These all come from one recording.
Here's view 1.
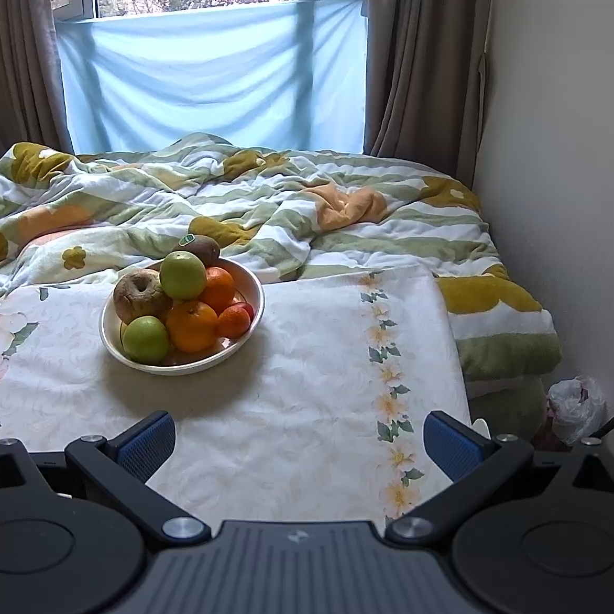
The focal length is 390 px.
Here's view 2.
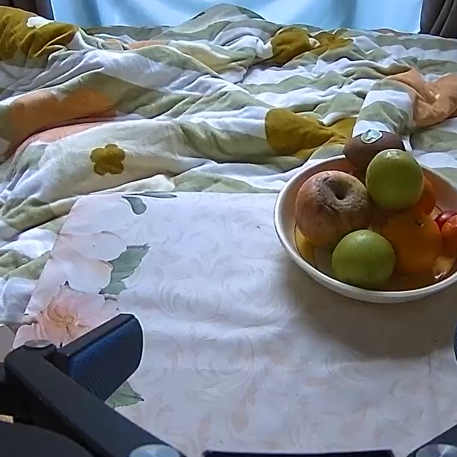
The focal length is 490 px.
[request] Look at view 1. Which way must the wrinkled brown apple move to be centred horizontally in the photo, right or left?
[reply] Right.
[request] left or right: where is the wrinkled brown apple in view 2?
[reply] Right.
